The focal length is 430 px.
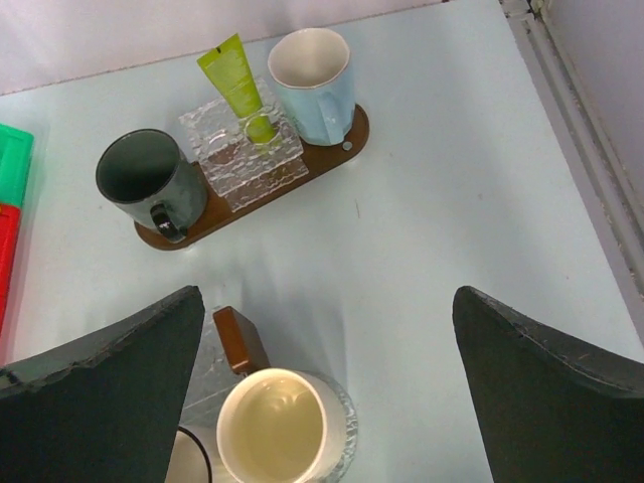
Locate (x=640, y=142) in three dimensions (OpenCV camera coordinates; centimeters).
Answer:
(34.8, -10.8, 46.4)

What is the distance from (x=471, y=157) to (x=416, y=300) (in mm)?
186

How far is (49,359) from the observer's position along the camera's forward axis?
0.08 metres

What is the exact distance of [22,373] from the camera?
74mm

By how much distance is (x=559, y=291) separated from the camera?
0.43 metres

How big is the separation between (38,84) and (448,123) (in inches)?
25.44

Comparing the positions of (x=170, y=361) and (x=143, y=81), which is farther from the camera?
(x=143, y=81)

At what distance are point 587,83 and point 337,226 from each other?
372mm

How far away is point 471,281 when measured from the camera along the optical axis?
0.45 metres

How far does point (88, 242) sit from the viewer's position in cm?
54.7

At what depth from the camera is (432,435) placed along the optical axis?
395 millimetres

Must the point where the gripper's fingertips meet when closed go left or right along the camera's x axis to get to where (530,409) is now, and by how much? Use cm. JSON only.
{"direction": "right", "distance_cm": 4.3}

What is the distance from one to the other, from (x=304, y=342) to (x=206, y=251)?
0.16m

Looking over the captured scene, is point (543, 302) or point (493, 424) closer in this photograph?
point (493, 424)

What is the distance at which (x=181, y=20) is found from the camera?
62.9cm

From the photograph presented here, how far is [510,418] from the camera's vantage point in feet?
0.33

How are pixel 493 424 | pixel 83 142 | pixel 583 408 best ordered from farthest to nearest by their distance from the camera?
1. pixel 83 142
2. pixel 493 424
3. pixel 583 408

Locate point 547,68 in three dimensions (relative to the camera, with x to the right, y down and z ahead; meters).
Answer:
(0.293, -0.224, 0.553)

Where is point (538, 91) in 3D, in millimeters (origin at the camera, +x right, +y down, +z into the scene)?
(272, -188, 536)

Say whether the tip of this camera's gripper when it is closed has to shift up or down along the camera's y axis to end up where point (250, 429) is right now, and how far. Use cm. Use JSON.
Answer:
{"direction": "down", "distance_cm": 14.8}

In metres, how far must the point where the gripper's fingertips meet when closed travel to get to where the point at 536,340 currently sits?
0.07

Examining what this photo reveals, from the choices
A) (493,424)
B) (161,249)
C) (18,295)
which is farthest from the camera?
(18,295)

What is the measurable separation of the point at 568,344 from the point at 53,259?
1.967 ft

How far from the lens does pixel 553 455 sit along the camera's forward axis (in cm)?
8.3

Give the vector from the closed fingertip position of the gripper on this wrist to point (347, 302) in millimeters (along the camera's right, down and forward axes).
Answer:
(26, 47, 310)

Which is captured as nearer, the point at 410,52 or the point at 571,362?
the point at 571,362

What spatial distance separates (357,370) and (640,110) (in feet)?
1.34
